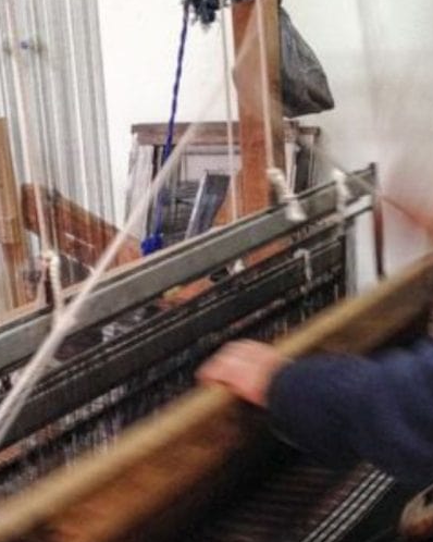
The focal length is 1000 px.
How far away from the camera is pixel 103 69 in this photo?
3.48 meters

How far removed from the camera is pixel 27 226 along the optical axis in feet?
8.49

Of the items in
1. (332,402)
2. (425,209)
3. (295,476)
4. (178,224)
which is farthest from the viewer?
(178,224)

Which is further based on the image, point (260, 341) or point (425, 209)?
point (425, 209)

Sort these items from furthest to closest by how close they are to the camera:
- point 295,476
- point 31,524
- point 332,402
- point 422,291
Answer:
point 422,291, point 295,476, point 332,402, point 31,524

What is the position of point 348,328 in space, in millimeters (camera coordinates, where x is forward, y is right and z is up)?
(1116, 148, -64)

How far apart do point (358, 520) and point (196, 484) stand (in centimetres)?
60

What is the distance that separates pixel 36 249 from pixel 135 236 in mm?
363

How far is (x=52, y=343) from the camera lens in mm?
812

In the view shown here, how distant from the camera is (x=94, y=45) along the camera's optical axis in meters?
3.06

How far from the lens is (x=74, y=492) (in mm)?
764

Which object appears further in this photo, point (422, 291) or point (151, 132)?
point (151, 132)

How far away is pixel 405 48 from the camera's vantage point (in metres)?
2.76

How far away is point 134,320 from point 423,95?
1.07 meters

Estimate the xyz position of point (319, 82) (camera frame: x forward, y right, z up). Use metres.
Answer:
(2.51, 0.26, 0.48)

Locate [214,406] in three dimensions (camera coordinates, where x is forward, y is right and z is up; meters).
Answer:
(0.92, 0.00, -0.12)

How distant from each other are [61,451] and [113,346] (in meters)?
0.13

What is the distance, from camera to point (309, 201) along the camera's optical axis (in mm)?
1546

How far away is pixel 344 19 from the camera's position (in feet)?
10.3

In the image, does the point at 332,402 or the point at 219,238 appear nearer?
the point at 332,402

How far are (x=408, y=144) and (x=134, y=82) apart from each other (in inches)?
69.5

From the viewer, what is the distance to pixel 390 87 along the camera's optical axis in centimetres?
251

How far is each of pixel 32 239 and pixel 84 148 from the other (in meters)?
0.31
